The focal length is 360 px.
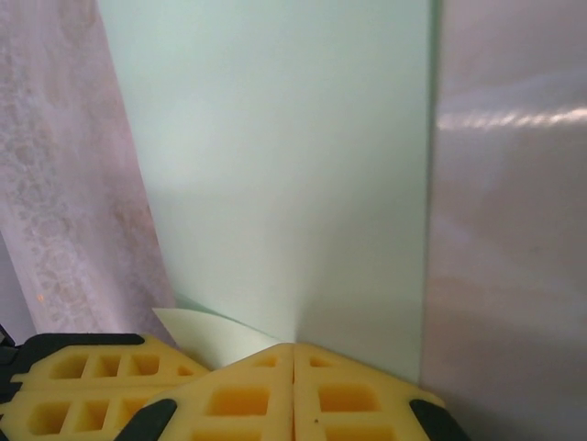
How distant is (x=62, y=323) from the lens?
1.109 feet

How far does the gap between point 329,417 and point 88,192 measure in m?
0.166

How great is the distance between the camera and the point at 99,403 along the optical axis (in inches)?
4.24

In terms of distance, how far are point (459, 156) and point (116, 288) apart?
7.32 inches

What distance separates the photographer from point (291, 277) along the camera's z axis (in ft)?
0.290

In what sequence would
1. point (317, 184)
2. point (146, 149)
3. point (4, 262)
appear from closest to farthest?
point (317, 184), point (146, 149), point (4, 262)

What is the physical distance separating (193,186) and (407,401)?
0.260ft

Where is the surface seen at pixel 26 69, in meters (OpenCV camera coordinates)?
(-0.142, -0.082, 0.190)

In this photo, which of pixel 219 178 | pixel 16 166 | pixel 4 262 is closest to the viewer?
pixel 219 178

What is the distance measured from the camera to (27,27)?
0.169m

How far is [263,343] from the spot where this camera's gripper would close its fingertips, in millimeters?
14

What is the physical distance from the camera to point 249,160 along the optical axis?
0.286 ft

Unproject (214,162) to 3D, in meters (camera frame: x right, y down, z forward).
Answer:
(-0.022, -0.017, 0.097)

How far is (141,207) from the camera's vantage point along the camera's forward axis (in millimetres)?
138

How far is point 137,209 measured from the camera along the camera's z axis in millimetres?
141

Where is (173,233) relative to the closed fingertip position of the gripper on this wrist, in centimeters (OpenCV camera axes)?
(-4.2, -3.2, 3.2)

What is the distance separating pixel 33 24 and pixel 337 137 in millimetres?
176

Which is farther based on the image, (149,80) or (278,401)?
(149,80)

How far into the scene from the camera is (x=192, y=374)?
12.3cm

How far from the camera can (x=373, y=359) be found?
77 mm

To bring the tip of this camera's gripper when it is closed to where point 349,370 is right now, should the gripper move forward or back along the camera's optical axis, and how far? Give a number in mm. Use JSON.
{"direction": "back", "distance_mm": 19}

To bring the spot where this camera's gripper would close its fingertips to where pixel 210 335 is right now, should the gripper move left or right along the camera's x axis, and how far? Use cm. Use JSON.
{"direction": "left", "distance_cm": 2.9}

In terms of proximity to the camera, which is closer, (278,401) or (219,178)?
(278,401)

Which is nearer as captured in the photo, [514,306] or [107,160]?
[514,306]

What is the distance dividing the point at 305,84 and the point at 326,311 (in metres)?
0.049

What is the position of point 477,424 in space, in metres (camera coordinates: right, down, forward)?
(0.033, 0.036, 0.064)
